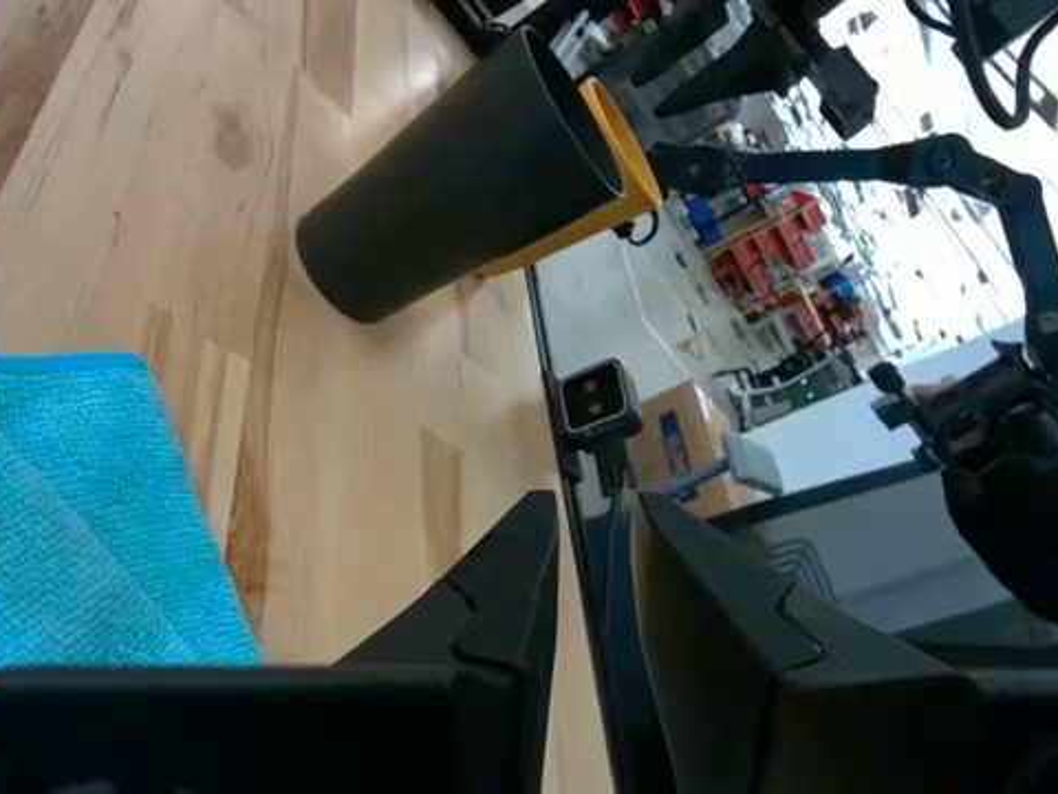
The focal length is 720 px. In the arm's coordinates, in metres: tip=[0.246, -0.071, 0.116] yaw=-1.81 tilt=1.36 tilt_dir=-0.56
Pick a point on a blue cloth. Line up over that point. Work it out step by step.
Blue cloth: at (23, 552)
Where the gripper would land: (82, 746)
Gap right in the picture ≈ -0.036 m
Gap up in the picture ≈ 0.027 m
Picture right, in the arm's axes = (cos(yaw), sin(yaw)) = (cos(-1.81), sin(-1.81)) = (-0.237, -0.972)
Picture up, in the arm's axes = (-sin(yaw), cos(yaw)) = (0.972, -0.237)
Move = gap right · picture right + gap up · picture up = -0.036 · (-0.237, -0.972) + 0.027 · (0.972, -0.237) = (0.035, 0.029) m
Goal = tip + move = (0.246, -0.071) + (0.035, 0.029) = (0.281, -0.042) m
Distance to move = √(0.035² + 0.029²) = 0.045 m
Lined up already (within 0.02 m)? 0.045 ≥ 0.02, so no
